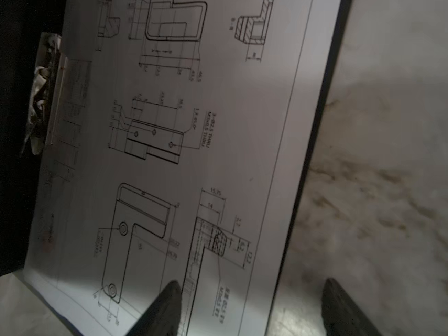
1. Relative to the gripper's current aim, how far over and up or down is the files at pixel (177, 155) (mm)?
41 millimetres left / 30 millimetres up.
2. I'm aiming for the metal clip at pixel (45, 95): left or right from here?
Left.
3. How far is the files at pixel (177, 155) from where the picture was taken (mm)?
Roughly 131 millimetres.
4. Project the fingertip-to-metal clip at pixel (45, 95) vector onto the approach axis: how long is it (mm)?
Roughly 123 millimetres.
